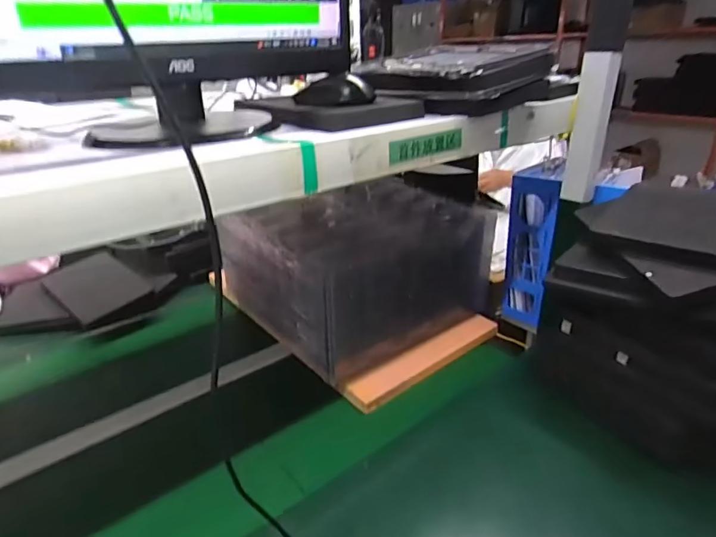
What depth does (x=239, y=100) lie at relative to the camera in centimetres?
68.5

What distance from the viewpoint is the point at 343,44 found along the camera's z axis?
59.5 cm

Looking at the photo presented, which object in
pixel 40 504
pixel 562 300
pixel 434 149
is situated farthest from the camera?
pixel 40 504

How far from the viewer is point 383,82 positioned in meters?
0.667

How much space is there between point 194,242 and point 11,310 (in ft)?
1.358

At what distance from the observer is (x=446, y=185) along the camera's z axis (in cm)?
114.5

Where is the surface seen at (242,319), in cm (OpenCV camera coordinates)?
(-26.1, 11.5, 107.0)

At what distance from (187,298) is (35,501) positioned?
474 millimetres

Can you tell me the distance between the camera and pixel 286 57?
0.570 m

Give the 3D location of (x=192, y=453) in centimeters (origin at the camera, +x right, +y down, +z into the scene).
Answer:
(-33.1, 37.0, 94.1)

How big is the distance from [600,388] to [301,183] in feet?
1.903

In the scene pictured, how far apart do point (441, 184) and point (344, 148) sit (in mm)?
708

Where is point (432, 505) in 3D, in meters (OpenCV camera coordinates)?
(0.097, 0.312, 0.619)

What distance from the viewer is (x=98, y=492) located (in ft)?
2.880

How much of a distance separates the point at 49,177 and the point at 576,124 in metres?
0.722

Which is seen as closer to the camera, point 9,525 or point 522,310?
point 9,525

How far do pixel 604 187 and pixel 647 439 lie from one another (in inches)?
15.82

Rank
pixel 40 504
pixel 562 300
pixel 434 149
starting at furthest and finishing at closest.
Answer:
1. pixel 40 504
2. pixel 562 300
3. pixel 434 149

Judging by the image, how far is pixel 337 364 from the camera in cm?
80.8

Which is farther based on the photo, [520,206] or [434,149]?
[520,206]

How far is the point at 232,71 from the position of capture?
542mm

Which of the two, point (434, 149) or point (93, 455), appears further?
point (93, 455)

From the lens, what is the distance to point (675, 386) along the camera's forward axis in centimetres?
64.1
